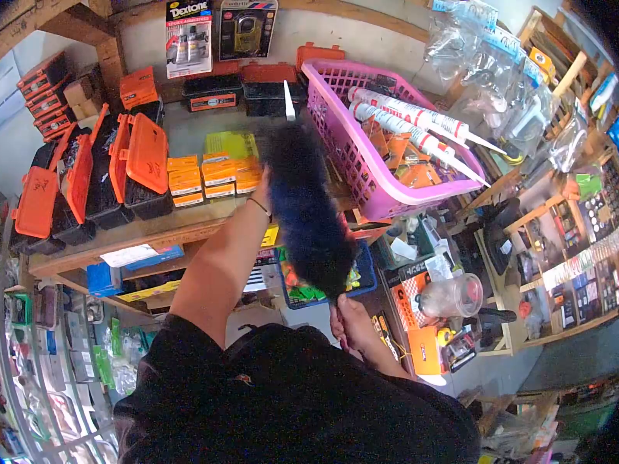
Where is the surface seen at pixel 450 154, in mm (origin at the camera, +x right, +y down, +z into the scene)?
(294, -159, 410)

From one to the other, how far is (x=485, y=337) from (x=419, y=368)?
170.1 centimetres

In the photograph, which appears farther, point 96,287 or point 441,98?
point 441,98

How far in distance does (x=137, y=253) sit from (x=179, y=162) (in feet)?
0.608

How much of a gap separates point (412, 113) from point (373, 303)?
0.847 m

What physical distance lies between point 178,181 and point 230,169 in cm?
8.5

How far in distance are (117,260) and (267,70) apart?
566mm

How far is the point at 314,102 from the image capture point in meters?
0.490

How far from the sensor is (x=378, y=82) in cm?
54.2

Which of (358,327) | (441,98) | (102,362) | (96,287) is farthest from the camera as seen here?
(441,98)

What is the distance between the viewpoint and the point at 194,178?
0.327 meters

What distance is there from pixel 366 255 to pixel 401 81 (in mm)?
617

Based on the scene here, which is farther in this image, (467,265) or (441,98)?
(467,265)

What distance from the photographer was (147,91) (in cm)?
36.5

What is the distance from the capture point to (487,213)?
5.397ft

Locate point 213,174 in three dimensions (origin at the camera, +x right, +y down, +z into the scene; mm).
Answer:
(-149, -91, 345)

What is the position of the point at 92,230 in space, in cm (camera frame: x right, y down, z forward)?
(-39.3, -0.5, 29.7)

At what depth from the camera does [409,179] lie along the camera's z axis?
35.9 cm

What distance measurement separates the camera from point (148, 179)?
0.270 metres

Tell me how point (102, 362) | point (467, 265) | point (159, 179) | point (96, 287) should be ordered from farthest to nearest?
1. point (467, 265)
2. point (102, 362)
3. point (96, 287)
4. point (159, 179)

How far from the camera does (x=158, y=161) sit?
0.995ft

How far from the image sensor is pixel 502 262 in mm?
1579
